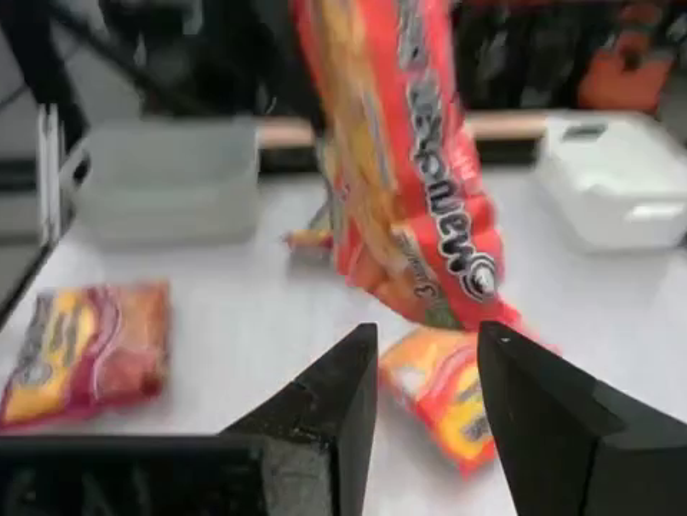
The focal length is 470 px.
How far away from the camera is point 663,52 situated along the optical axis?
2.45 metres

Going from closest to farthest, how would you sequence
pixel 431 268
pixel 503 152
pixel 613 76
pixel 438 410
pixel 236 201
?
pixel 431 268
pixel 438 410
pixel 236 201
pixel 503 152
pixel 613 76

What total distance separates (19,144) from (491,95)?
274.2 centimetres

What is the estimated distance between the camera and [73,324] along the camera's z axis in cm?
38.3

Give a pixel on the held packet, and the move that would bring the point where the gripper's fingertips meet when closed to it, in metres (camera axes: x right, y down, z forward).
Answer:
(401, 159), offset (-0.004, -0.044, 0.012)

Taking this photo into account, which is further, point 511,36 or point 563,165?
point 511,36

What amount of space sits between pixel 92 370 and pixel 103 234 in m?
0.20

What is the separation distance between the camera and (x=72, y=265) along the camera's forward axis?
0.51m

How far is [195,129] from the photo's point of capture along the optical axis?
1.890 feet

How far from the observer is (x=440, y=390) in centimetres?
33.2

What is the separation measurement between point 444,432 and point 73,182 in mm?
469

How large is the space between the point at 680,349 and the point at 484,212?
0.39m

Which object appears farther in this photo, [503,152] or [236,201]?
[503,152]

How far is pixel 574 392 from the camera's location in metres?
0.07

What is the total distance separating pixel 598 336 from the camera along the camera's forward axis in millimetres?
405

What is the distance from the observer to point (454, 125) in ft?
0.39

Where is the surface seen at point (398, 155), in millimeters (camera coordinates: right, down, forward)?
(14, -26, 119)

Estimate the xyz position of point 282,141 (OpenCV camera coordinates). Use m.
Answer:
(-0.088, -0.172, 0.692)
